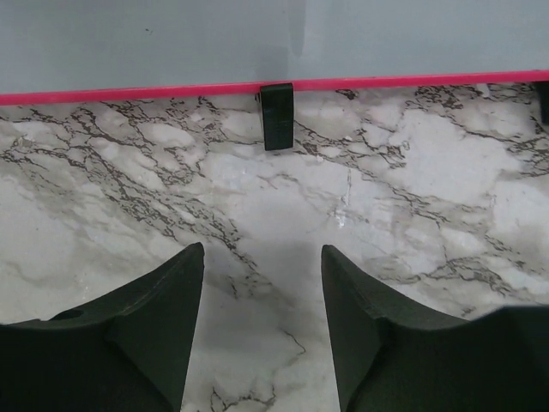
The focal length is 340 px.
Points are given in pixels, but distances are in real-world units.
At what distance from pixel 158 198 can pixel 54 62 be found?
0.220 ft

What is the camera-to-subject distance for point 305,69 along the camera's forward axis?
13.5 centimetres

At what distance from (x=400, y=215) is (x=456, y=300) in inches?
2.01

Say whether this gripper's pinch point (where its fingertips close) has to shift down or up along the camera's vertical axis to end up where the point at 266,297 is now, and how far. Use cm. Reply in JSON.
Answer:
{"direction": "down", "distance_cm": 2.3}

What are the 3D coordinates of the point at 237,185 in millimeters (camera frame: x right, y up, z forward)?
(-19, 12, 163)

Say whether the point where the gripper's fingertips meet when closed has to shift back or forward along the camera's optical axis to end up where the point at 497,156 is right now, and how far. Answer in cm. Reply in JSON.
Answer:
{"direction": "forward", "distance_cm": 1.9}

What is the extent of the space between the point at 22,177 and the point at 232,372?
137 mm

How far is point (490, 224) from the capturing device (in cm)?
16.7

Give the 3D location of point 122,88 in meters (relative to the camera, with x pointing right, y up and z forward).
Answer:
(-0.063, 0.050, 0.136)

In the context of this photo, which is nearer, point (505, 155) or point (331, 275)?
point (331, 275)

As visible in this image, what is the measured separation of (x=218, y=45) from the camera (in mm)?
122

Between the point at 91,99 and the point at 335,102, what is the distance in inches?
4.33

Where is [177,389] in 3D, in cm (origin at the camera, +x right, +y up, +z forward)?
(-3.3, -5.9, 11.0)

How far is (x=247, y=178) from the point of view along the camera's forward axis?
0.163 m

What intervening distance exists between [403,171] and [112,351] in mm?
146

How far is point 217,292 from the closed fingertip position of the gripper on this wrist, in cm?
3.2

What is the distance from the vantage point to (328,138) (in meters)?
0.165

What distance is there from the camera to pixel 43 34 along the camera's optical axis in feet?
0.370

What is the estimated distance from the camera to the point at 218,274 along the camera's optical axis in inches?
6.36

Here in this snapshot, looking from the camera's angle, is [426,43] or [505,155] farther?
[505,155]

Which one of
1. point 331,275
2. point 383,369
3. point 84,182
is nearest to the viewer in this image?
point 383,369

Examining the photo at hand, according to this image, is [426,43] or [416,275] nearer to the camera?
[426,43]

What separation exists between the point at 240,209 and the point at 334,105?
0.227ft

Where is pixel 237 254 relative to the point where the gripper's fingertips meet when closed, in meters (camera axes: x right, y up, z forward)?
(-0.013, -0.002, 0.013)

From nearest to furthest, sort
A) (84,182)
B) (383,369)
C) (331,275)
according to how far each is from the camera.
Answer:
(383,369) → (331,275) → (84,182)

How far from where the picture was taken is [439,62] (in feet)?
0.449

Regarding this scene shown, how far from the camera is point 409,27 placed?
0.397 ft
